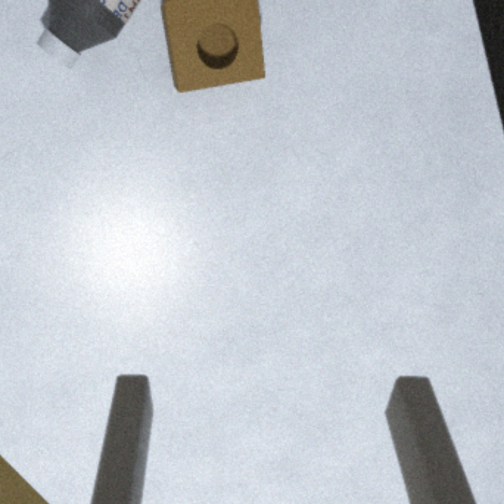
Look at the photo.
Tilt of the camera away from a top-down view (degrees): 25°
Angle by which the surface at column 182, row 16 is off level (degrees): 0°
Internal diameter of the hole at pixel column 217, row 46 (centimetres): 2.9 cm
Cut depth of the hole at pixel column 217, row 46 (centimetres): 1.6 cm
